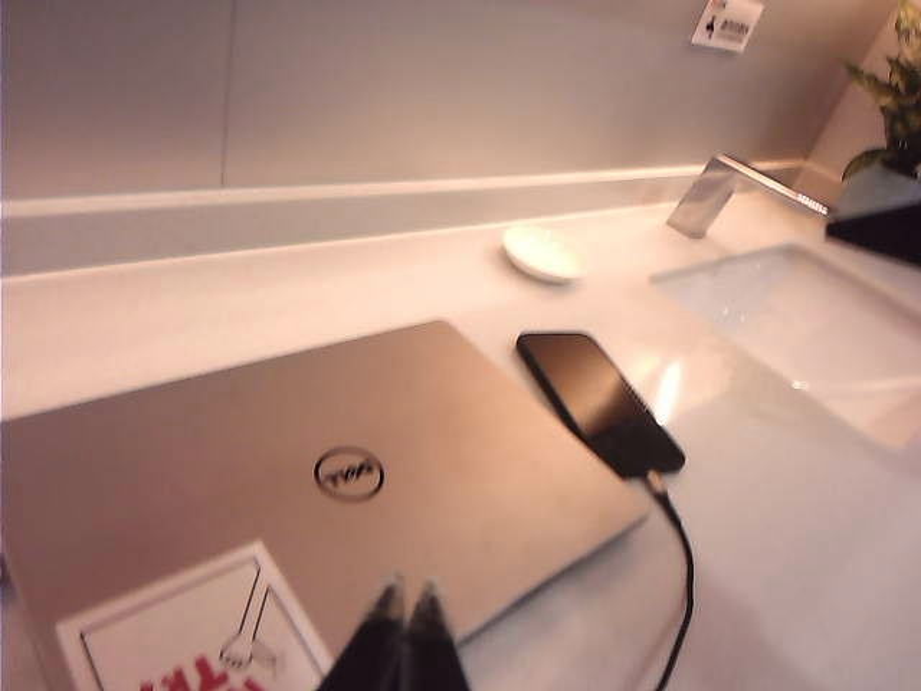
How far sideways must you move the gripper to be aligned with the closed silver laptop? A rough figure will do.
10 cm to the left
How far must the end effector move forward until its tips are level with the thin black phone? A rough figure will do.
37 cm
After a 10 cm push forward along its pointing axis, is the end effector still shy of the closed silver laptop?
yes
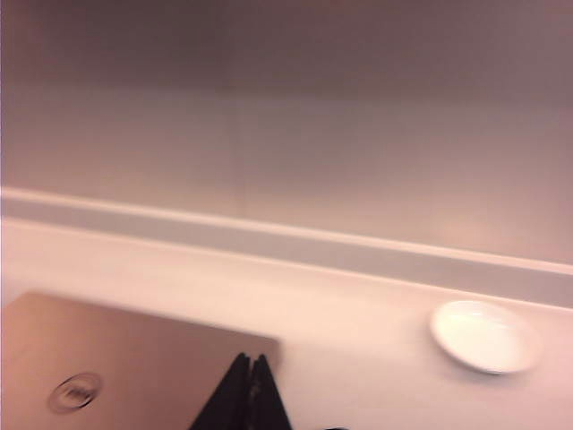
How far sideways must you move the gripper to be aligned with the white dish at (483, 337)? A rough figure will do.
21 cm to the right
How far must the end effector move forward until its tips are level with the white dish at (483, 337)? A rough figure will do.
25 cm
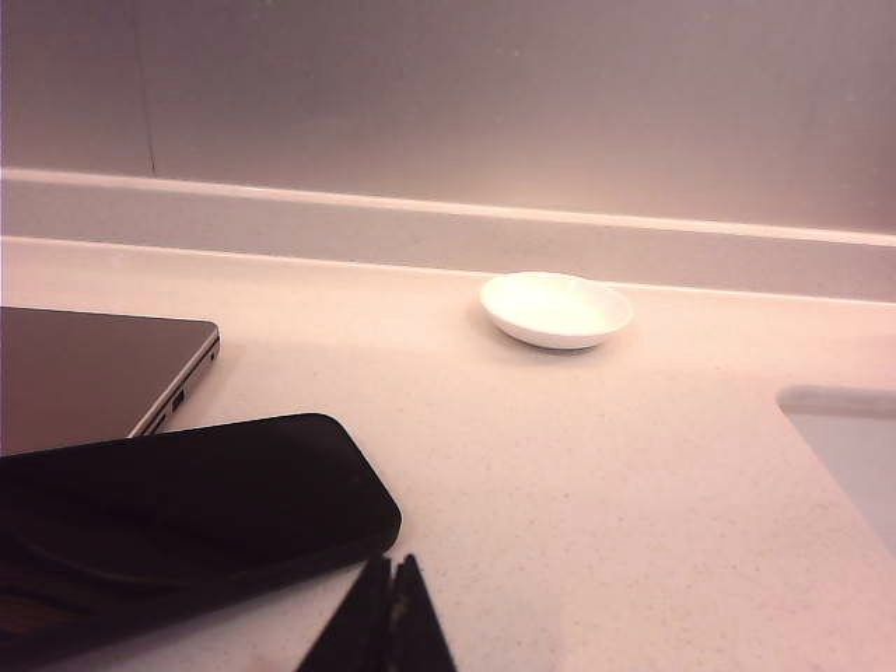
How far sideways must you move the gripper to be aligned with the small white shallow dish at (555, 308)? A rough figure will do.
7 cm to the right
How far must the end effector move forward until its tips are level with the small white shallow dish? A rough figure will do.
33 cm
